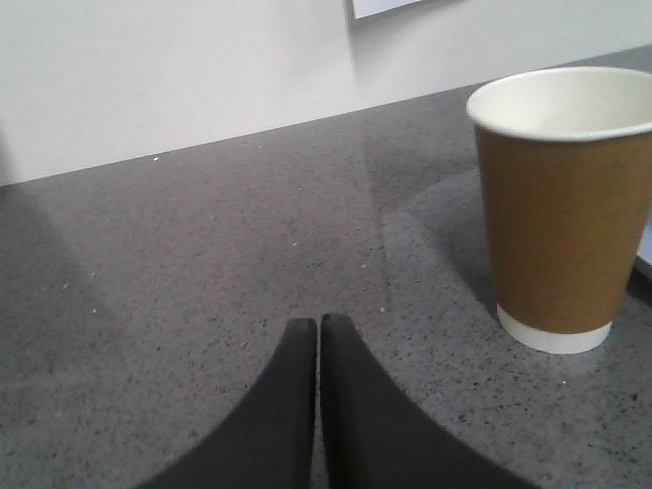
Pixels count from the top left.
Guess how far the brown paper cup at (562, 204) is from the lens.

I'd estimate 21 centimeters.

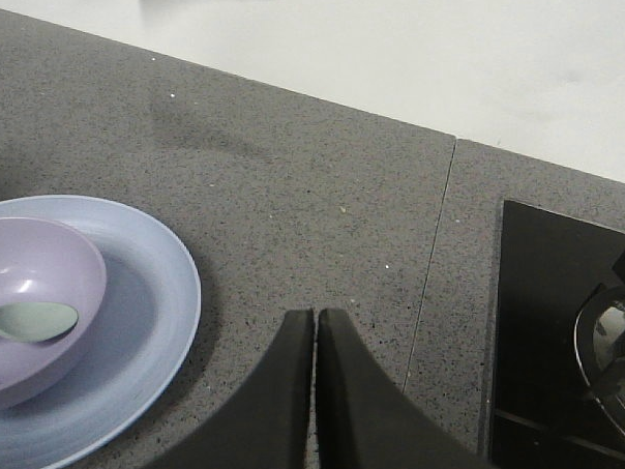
Guess how far the small glossy lavender-purple bowl at (39, 295) is from the lens.

I'd estimate 36 centimeters.

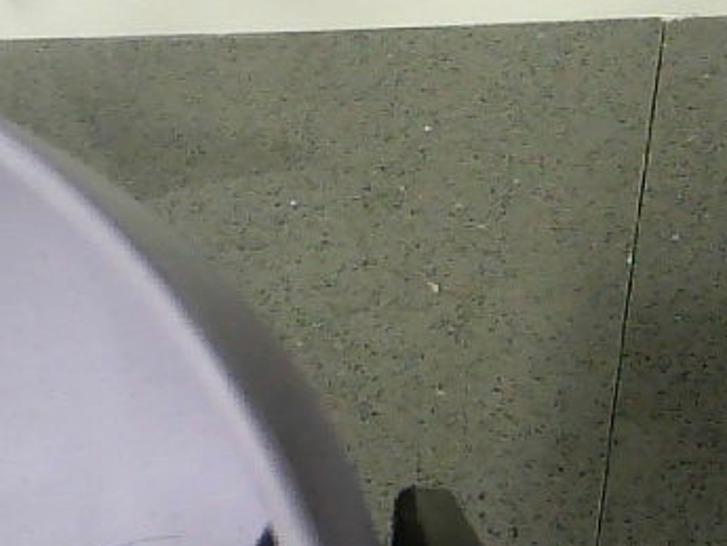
Guess how far pixel (319, 490) is from the lens.

I'd estimate 9 centimeters.

